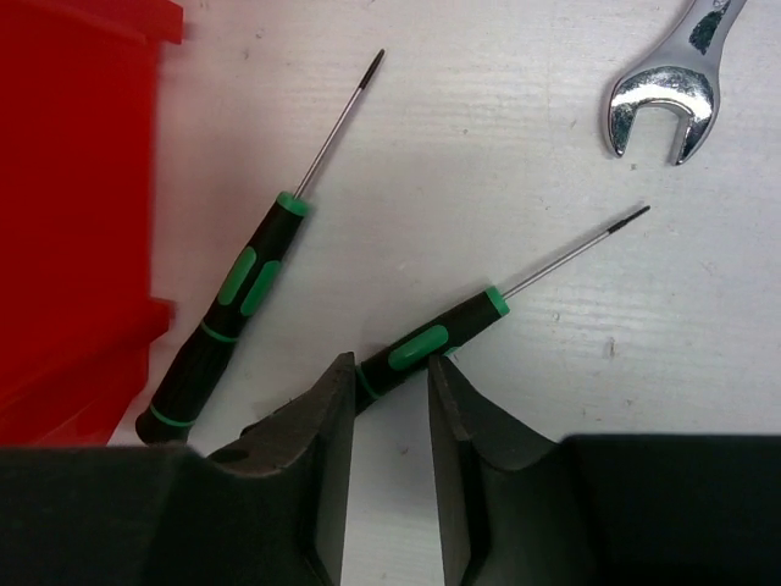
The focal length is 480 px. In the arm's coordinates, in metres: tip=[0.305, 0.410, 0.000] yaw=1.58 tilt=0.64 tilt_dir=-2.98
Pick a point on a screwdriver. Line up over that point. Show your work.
Screwdriver: pixel (426, 336)
Going straight down, the gripper lands at: (391, 368)
Offset right in the picture ≈ 0.011 m
Offset up in the picture ≈ 0.011 m
Picture right, in the arm's axes = (cos(yaw), sin(yaw)) = (cos(1.58), sin(1.58)) = (-0.009, 1.000)
Picture up, in the arm's axes = (-sin(yaw), cos(yaw)) = (-1.000, -0.009)
Move = offset right × picture right + offset up × picture up = 0.011 × (-0.009, 1.000) + 0.011 × (-1.000, -0.009) = (-0.011, 0.011) m
New position = tip + move = (0.305, 0.410) + (-0.011, 0.011) = (0.294, 0.421) m
Length of the move = √((-0.011)² + 0.011²) = 0.016 m
Already lined up (within 0.02 m)? 0.016 < 0.02, so yes
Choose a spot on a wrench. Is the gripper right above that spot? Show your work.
Wrench: pixel (665, 86)
Going straight down, the gripper lands at: (391, 368)
Offset right in the picture ≈ 0.077 m
Offset up in the picture ≈ 0.082 m
Picture right, in the arm's axes = (cos(yaw), sin(yaw)) = (cos(1.58), sin(1.58)) = (-0.009, 1.000)
Picture up, in the arm's axes = (-sin(yaw), cos(yaw)) = (-1.000, -0.009)
Move = offset right × picture right + offset up × picture up = 0.077 × (-0.009, 1.000) + 0.082 × (-1.000, -0.009) = (-0.083, 0.076) m
New position = tip + move = (0.305, 0.410) + (-0.083, 0.076) = (0.222, 0.486) m
Length of the move = √((-0.083)² + 0.076²) = 0.113 m
Lined up (within 0.02 m)? 0.113 ≥ 0.02, so no
